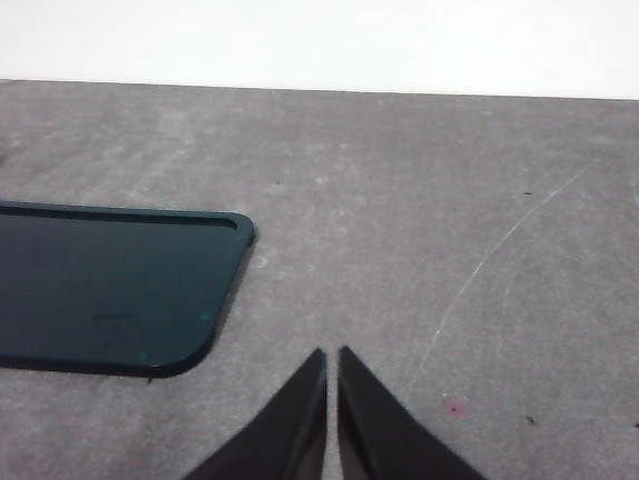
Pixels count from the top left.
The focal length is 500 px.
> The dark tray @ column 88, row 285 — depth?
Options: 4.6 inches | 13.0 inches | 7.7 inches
13.0 inches
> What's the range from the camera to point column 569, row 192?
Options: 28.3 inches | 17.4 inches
17.4 inches
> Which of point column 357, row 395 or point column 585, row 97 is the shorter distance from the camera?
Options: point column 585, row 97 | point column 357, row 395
point column 357, row 395
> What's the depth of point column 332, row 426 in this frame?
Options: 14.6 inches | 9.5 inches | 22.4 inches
9.5 inches
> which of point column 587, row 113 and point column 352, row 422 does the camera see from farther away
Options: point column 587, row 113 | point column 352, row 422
point column 587, row 113
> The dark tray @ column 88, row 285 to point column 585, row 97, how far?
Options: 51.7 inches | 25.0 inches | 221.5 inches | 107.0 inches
25.0 inches
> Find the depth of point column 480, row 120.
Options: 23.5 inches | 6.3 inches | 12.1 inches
23.5 inches
